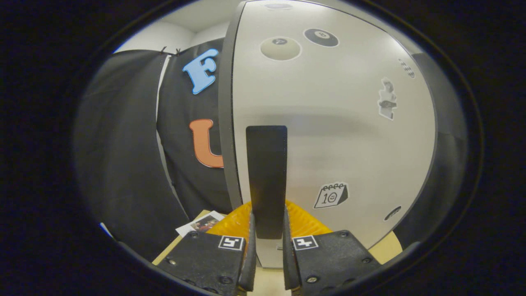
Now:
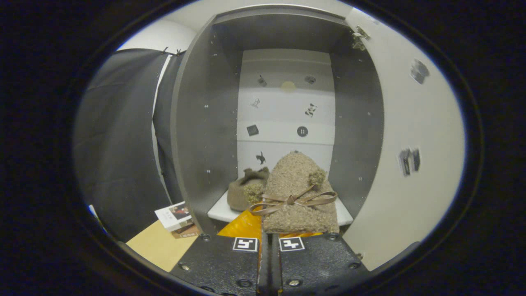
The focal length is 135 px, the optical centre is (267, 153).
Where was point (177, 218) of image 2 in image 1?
hidden
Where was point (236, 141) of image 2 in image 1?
hidden
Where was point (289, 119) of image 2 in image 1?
hidden
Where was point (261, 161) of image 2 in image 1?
hidden
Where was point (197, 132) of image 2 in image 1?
hidden
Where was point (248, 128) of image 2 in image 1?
hidden
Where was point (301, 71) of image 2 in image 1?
hidden
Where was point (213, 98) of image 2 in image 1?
hidden
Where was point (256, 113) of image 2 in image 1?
hidden
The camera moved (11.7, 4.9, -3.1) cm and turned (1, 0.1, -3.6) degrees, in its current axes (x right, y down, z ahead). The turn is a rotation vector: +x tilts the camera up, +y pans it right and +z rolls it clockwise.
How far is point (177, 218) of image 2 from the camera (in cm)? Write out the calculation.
Same point in image 1: hidden, so can't triangulate
Depth by eye ≈ 43.8 cm
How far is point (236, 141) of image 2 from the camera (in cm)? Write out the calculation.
Same point in image 1: hidden, so can't triangulate
Depth by eye ≈ 48.3 cm
